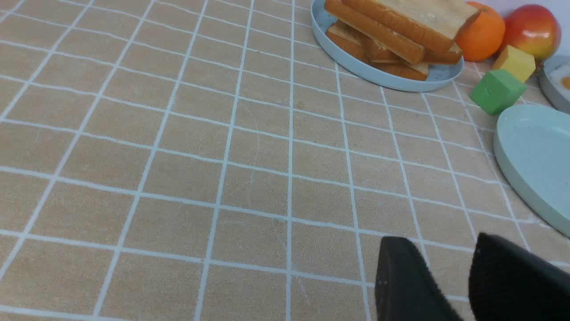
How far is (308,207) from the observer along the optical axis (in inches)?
10.76

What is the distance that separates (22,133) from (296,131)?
188 millimetres

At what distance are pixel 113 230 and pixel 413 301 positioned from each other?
183mm

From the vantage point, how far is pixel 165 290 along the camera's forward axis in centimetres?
20.7

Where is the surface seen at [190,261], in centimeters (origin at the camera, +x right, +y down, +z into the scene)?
(-5.3, 5.3, 22.1)

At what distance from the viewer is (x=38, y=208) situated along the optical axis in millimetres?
217

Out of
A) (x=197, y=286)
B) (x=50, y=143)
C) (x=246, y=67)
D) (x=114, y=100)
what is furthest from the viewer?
(x=246, y=67)

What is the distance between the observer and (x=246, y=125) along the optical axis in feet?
1.033

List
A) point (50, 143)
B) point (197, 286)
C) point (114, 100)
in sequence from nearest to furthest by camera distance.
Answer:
point (197, 286)
point (50, 143)
point (114, 100)

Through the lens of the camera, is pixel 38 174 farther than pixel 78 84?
No

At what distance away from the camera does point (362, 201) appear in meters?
0.293

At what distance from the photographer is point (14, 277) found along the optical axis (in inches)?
7.50

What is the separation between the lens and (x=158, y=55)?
34.3 centimetres

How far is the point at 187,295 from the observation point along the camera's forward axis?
0.683ft

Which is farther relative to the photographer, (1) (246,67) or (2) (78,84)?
(1) (246,67)

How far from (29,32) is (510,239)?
0.405 metres

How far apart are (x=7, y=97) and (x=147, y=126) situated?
3.53 inches

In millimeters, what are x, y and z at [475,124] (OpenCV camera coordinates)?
(193, -42, 414)

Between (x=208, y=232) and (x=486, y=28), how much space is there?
1.423ft

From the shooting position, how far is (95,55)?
319 mm

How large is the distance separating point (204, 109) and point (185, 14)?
141 millimetres

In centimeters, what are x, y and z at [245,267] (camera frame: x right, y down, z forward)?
(-2.4, 5.8, 22.7)

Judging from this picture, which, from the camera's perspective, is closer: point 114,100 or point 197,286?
point 197,286
